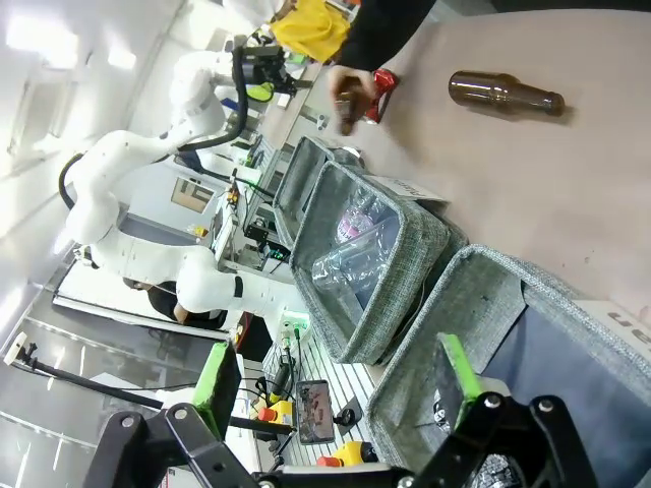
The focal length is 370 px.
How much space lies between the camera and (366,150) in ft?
2.518

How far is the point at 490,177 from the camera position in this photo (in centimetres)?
42.6

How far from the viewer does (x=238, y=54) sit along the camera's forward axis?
720 mm

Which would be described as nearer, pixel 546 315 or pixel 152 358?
pixel 546 315

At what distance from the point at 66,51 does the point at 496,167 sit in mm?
3225

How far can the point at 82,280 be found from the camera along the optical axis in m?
3.523

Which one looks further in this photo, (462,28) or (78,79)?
(78,79)

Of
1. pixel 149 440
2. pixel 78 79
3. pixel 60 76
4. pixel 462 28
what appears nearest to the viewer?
pixel 149 440

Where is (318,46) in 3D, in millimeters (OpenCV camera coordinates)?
(-51, -1389, 2244)

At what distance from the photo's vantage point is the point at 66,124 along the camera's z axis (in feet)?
8.794

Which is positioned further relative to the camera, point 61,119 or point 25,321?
point 25,321

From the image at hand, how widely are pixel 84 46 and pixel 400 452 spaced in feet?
11.645

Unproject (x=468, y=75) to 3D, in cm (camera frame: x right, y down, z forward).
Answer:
(19.3, -23.9, 43.9)

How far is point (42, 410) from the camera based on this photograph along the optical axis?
215.7cm

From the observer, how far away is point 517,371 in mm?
307

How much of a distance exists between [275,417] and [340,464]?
0.360 m

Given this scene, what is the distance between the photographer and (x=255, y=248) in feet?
9.416

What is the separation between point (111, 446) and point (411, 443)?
0.359 meters

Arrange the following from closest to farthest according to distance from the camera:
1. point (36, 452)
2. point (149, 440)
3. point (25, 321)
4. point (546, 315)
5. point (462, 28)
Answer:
point (149, 440), point (546, 315), point (462, 28), point (36, 452), point (25, 321)

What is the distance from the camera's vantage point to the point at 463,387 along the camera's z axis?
0.334ft

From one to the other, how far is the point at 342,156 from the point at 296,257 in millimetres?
225

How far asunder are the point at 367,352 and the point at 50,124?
3310mm

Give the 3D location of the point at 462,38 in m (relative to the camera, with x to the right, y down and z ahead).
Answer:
(0.246, -0.385, 0.560)
